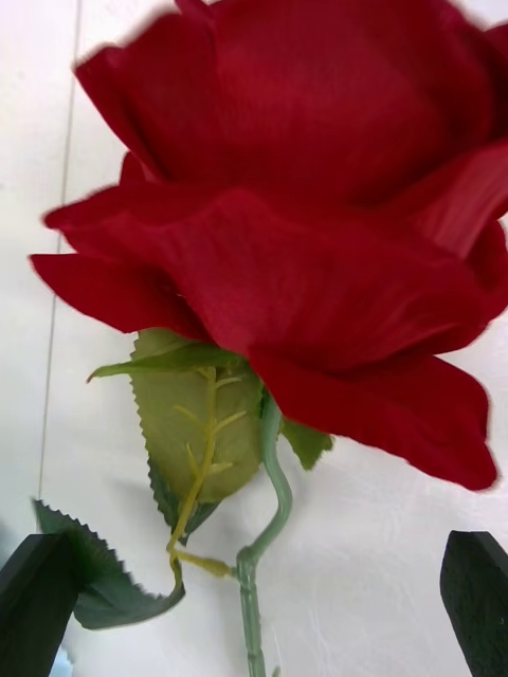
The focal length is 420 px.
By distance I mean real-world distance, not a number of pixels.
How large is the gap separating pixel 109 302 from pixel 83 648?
0.578 feet

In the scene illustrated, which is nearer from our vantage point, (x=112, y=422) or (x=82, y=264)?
(x=82, y=264)

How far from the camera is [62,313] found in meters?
0.13

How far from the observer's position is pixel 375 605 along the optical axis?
149mm

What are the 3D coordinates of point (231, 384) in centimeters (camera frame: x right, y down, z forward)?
(-0.4, 1.1, 10.6)

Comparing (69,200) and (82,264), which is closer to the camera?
(82,264)

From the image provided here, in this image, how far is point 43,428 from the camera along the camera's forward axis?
0.14 metres

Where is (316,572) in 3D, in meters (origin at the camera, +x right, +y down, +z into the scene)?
(0.024, 0.083, 0.147)

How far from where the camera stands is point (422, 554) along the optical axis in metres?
0.14

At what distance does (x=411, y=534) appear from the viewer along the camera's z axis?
0.453 ft

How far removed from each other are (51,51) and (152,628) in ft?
0.66

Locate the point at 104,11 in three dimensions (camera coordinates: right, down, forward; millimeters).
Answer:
(-36, -82, 102)

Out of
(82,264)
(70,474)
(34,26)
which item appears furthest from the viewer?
(70,474)

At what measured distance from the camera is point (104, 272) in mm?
72

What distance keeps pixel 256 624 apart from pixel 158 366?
0.11 metres

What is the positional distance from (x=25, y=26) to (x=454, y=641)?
235mm

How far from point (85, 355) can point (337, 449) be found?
0.09 metres

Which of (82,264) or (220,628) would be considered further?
(220,628)

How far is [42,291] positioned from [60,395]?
35mm

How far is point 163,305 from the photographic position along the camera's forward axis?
0.07m

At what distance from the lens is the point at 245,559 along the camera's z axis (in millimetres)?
137

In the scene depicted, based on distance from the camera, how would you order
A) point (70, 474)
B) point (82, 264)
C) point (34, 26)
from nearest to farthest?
point (82, 264) → point (34, 26) → point (70, 474)

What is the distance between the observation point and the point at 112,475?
0.14m
